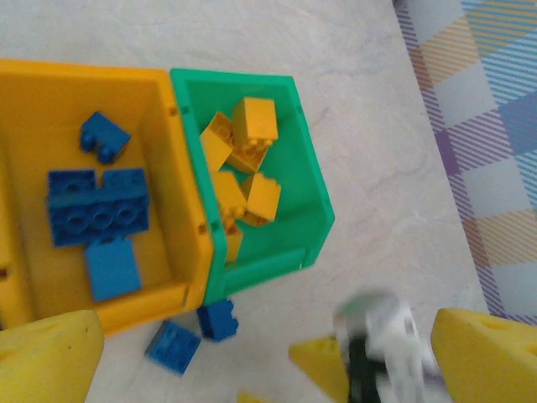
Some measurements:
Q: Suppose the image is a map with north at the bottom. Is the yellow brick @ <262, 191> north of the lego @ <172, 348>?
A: No.
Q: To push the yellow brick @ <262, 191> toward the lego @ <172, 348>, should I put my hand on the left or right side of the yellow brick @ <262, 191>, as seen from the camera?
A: Right.
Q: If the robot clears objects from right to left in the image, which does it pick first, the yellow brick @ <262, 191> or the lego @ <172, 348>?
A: The yellow brick.
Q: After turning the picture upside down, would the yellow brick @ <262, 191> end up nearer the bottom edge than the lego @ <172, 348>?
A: Yes.
